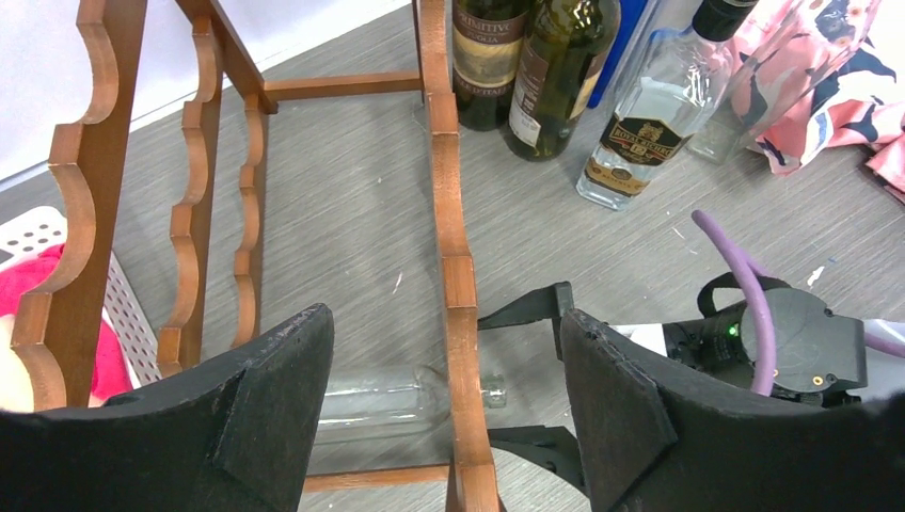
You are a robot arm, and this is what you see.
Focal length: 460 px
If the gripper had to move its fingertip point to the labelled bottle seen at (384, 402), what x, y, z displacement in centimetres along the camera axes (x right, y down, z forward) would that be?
(-6.4, 12.4, 30.4)
